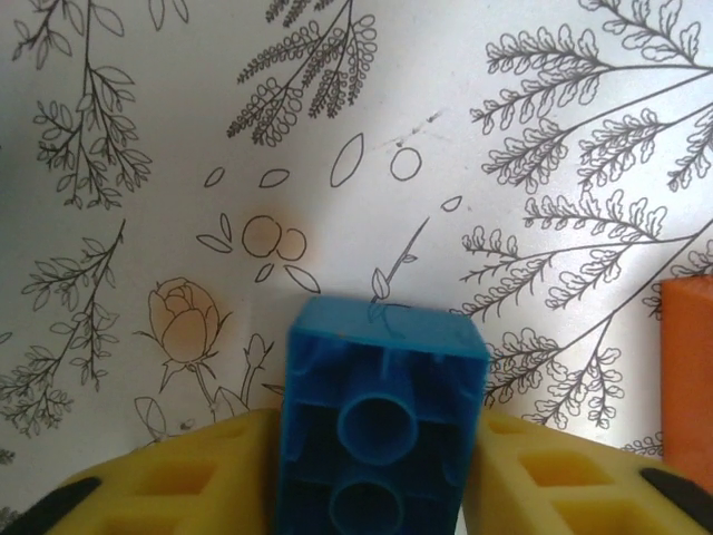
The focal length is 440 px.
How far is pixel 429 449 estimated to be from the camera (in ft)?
0.245

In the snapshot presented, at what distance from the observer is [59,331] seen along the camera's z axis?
97mm

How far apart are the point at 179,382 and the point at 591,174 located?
3.78 inches

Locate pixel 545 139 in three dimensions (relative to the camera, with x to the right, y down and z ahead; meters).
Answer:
(0.035, -0.024, 0.081)

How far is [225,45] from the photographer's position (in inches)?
3.20

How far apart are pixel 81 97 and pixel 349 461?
0.284 ft

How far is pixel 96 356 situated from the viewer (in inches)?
3.84

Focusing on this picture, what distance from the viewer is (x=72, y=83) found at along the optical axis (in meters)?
0.085

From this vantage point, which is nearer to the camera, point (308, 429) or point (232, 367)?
point (308, 429)

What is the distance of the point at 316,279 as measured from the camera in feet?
0.294

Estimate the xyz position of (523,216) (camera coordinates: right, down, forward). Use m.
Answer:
(0.032, -0.010, 0.084)

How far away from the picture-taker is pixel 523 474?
0.210 feet

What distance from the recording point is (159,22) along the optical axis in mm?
81

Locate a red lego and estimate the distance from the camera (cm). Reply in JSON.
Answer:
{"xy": [687, 380], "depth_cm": 8.1}

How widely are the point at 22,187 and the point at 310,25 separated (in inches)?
2.70

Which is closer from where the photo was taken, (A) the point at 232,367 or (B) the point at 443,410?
(B) the point at 443,410
